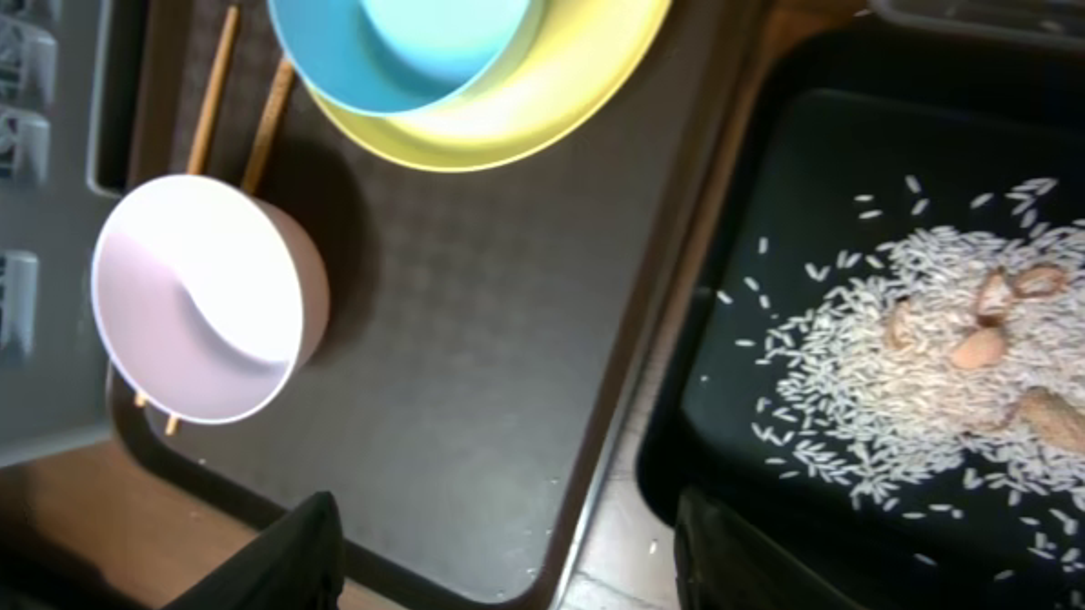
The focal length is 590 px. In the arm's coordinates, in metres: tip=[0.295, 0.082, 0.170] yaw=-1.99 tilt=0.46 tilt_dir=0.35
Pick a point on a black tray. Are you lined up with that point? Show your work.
Black tray: at (885, 106)
Where the gripper would land: (630, 365)
Offset right in the image ≈ 0.091 m
Offset up in the image ≈ 0.104 m
Image right, in the arm's axes = (cos(yaw), sin(yaw)) = (cos(-1.99), sin(-1.99)) = (-0.407, -0.913)
Image up, in the arm's axes = (-sin(yaw), cos(yaw)) = (0.913, -0.407)
Move = offset right × image right + offset up × image up = 0.091 × (-0.407, -0.913) + 0.104 × (0.913, -0.407) = (0.058, -0.125) m
Goal = tip + move = (0.295, 0.082) + (0.058, -0.125) = (0.353, -0.043) m
Distance to move = √(0.058² + (-0.125)²) = 0.138 m
Lined up (within 0.02 m)? 0.138 ≥ 0.02, so no
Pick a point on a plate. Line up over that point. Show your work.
Plate: at (472, 135)
Where the gripper would land: (630, 365)
Offset right in the image ≈ -0.073 m
Offset up in the image ≈ 0.102 m
Image right, in the arm's axes = (cos(yaw), sin(yaw)) = (cos(-1.99), sin(-1.99)) = (-0.407, -0.913)
Image up, in the arm's axes = (-sin(yaw), cos(yaw)) = (0.913, -0.407)
Move = offset right × image right + offset up × image up = -0.073 × (-0.407, -0.913) + 0.102 × (0.913, -0.407) = (0.123, 0.025) m
Goal = tip + move = (0.295, 0.082) + (0.123, 0.025) = (0.418, 0.107) m
Distance to move = √(0.123² + 0.025²) = 0.126 m
Already lined up (within 0.02 m)? 0.126 ≥ 0.02, so no
